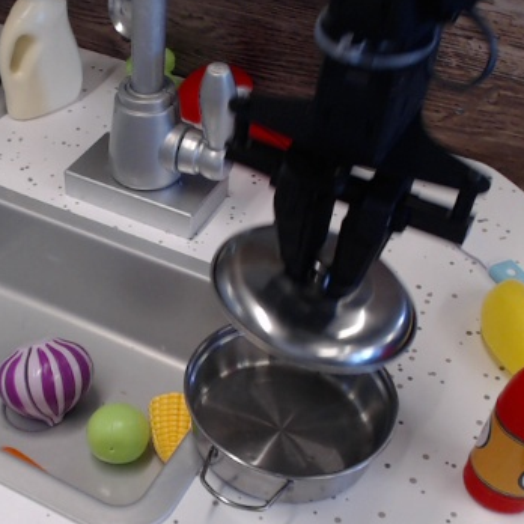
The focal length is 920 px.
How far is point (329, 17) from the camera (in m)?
0.307
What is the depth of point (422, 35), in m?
0.304
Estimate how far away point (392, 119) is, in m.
0.321
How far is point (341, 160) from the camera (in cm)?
33.4
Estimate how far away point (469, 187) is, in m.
0.324
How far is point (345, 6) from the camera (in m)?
0.300
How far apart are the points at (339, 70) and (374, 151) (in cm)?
3.2
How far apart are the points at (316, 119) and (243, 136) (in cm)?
4.3
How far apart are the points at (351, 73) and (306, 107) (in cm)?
4.6
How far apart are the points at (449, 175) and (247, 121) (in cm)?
8.1
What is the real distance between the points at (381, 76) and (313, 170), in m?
0.064
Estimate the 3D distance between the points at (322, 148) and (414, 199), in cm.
4.2
